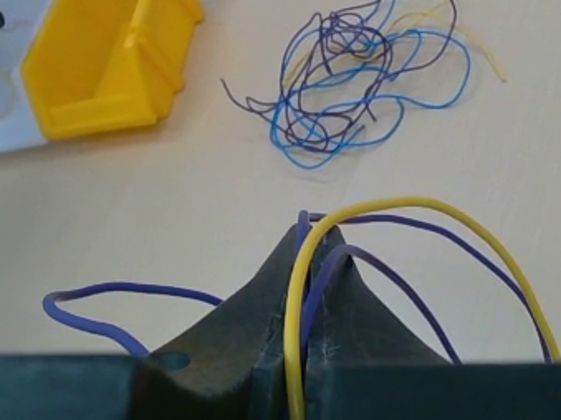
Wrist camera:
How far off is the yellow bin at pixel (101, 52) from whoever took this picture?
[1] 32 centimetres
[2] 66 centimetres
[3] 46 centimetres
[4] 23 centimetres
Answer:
[2]
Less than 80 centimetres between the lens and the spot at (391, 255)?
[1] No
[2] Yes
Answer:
[2]
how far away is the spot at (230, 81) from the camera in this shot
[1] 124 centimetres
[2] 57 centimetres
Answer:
[2]
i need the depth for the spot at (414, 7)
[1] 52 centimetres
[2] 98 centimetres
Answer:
[1]
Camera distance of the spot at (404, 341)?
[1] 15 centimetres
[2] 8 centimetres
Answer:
[2]
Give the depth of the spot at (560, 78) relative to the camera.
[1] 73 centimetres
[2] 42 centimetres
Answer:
[2]
